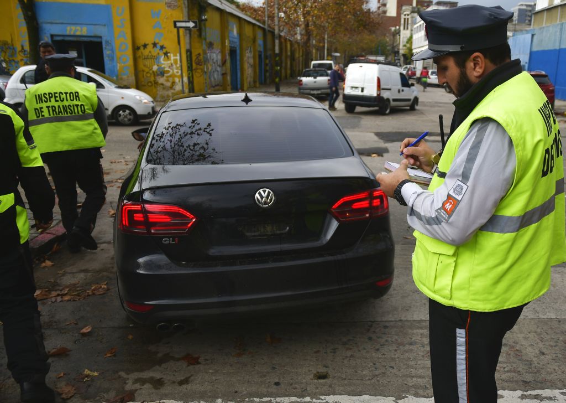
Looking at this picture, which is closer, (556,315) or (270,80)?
(556,315)

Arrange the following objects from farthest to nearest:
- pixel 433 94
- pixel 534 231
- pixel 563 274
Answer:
1. pixel 433 94
2. pixel 563 274
3. pixel 534 231

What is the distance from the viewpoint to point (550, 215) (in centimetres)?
178

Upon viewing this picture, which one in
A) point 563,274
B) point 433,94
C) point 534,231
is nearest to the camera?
point 534,231

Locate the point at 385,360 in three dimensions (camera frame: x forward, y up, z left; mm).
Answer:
(3244, -991, -642)

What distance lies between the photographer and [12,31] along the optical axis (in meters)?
20.5

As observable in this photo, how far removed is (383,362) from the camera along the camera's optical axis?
10.5 ft

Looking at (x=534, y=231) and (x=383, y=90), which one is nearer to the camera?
(x=534, y=231)

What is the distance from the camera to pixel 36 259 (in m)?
5.10

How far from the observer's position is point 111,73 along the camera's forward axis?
69.5 ft

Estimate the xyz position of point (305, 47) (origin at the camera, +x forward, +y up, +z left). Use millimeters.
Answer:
(44156, 13067, -1907)

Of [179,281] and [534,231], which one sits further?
[179,281]

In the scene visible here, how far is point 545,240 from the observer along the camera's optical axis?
1756 mm

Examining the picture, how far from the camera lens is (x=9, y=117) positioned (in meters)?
2.74

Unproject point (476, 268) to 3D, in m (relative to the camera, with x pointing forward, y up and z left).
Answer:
(1.70, -0.22, -0.64)

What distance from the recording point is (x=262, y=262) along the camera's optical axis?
3.07 metres

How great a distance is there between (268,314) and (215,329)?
71 centimetres

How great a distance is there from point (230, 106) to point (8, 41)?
2041 cm

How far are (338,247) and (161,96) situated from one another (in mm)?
20068

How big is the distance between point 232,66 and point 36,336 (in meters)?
28.8

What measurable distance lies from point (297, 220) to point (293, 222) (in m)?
0.02

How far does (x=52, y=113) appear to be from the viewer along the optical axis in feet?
15.9

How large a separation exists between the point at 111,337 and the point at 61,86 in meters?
2.51
